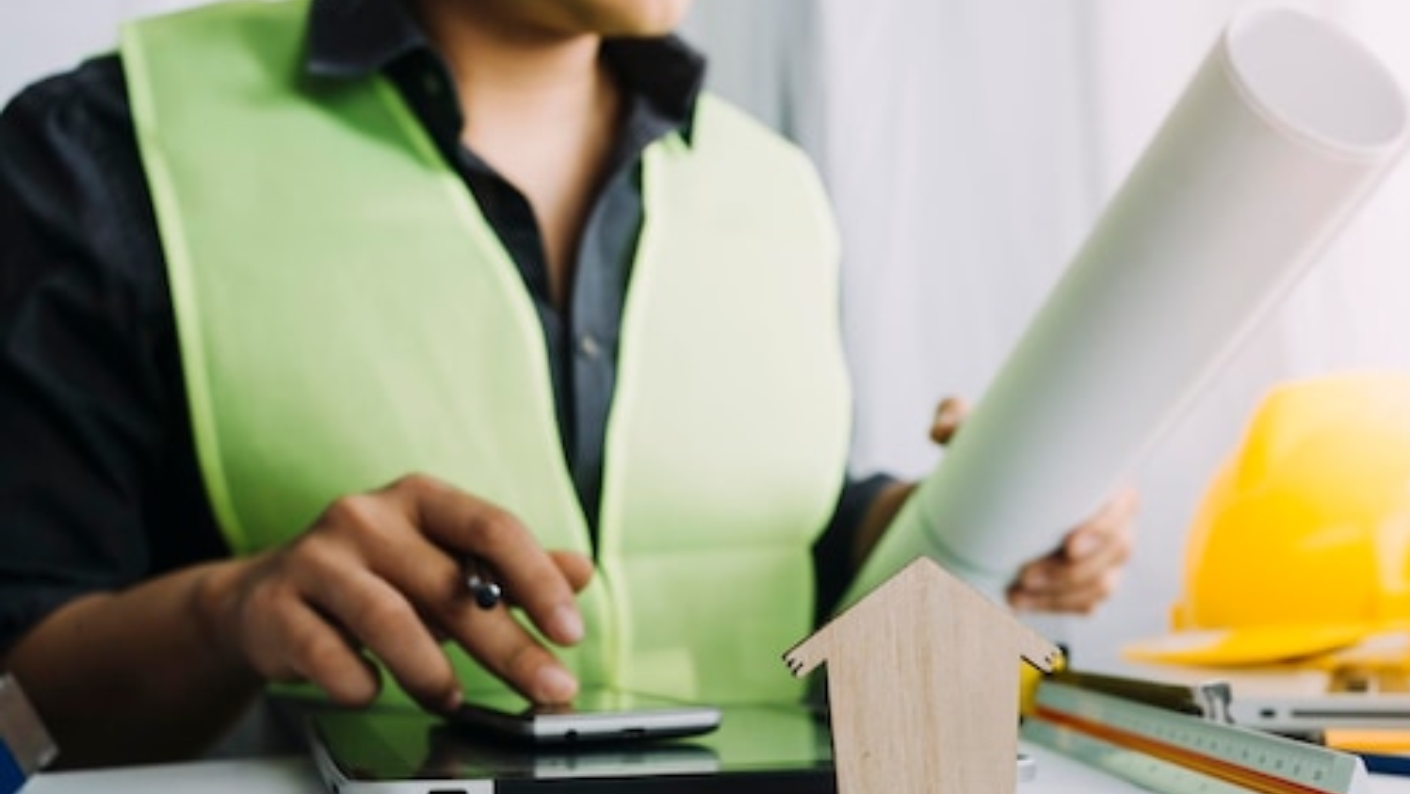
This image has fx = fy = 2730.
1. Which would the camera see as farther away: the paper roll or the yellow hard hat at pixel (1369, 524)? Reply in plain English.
The yellow hard hat is the farther one.
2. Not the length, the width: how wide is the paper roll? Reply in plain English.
Something like 0.07 meters.
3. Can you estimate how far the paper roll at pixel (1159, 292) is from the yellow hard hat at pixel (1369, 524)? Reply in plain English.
Roughly 0.43 meters in a straight line.
